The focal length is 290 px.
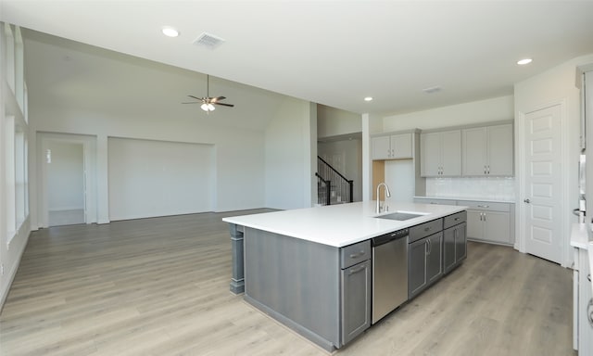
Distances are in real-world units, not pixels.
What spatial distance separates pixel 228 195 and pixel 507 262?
7955 millimetres

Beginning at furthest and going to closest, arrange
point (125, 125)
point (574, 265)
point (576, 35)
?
point (125, 125) → point (576, 35) → point (574, 265)

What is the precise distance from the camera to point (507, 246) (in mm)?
5004

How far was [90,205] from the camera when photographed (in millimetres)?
7602

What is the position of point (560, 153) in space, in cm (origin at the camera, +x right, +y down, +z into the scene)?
(363, -34, 399)

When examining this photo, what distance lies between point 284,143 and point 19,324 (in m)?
8.18

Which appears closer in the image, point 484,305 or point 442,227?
point 484,305

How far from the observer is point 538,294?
304 cm

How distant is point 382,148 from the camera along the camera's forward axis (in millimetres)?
6598

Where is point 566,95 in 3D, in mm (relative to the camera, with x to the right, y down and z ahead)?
(3633, -1103, 3893)

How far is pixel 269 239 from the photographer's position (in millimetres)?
2598

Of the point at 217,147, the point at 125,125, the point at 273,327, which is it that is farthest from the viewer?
the point at 217,147

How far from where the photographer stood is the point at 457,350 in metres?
2.10

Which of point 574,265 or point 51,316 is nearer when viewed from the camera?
point 574,265

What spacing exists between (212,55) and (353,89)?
2.47m

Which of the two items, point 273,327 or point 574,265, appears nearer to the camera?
point 574,265

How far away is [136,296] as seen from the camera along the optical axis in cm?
309

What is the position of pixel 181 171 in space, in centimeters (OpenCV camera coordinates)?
(-371, -19, 930)

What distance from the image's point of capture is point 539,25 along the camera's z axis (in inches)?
113

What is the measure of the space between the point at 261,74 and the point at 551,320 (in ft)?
13.8

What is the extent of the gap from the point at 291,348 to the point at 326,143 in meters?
9.51

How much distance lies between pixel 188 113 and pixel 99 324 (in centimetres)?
714

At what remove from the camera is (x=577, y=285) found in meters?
1.82
